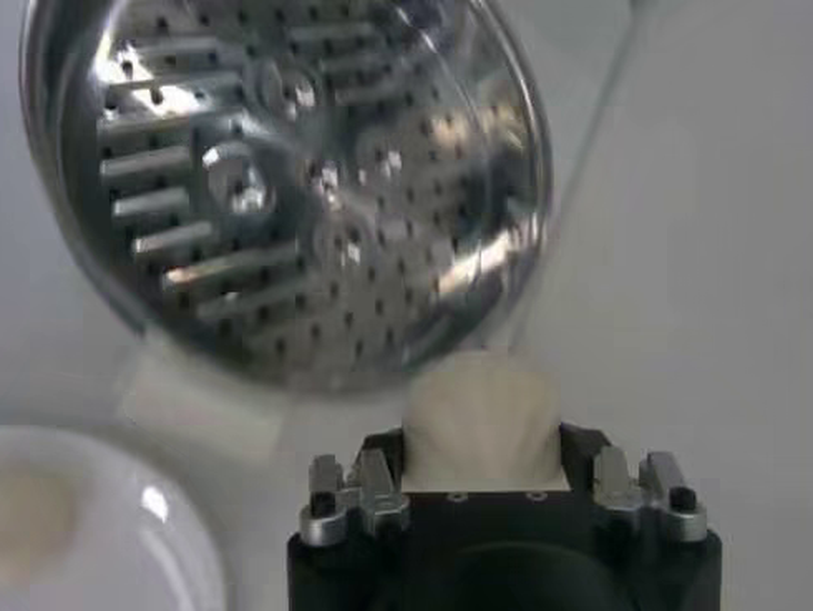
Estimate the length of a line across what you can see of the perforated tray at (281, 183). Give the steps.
True size ≈ 28.7 cm
Edge pixels: (48, 196), (551, 196)
Size in pixels = 551 - 48 = 503 px
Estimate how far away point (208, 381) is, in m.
0.28
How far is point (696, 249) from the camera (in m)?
0.49
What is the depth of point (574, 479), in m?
0.21
